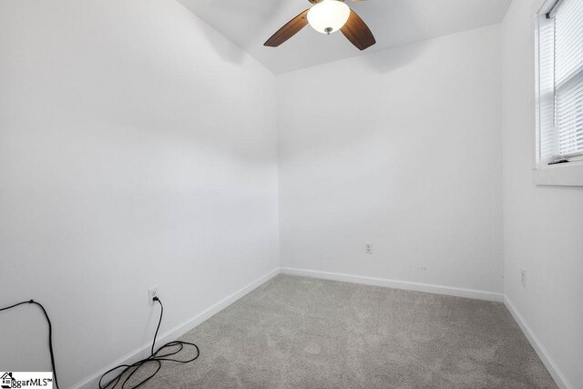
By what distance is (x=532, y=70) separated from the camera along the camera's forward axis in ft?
5.59

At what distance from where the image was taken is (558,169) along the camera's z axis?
136 centimetres

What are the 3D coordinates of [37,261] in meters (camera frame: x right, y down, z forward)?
(-1.16, 0.31, 1.27)

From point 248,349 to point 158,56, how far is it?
2.02m

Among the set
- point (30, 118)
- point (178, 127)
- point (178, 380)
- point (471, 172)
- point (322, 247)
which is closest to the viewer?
point (30, 118)

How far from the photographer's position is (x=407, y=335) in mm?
1892

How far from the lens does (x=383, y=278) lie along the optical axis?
282 cm

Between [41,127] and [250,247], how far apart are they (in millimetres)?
1897

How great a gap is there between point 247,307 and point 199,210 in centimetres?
96

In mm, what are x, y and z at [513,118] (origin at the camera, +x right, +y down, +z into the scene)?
(1655, -564, 2064)

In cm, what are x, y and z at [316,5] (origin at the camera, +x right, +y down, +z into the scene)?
(14, -105, 153)

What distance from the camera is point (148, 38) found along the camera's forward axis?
5.87ft

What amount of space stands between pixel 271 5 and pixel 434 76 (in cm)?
158

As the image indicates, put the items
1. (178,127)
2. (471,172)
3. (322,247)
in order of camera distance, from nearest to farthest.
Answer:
(178,127)
(471,172)
(322,247)

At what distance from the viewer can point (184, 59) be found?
2.04 metres

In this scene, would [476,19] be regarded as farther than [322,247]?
No

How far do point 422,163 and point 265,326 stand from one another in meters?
2.00

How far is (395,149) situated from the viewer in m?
2.72

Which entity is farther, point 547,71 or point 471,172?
point 471,172

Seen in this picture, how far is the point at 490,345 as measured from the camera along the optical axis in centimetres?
175

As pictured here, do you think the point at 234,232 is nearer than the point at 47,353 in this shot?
No

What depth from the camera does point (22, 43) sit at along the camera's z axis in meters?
1.23

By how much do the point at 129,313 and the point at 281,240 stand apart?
187cm
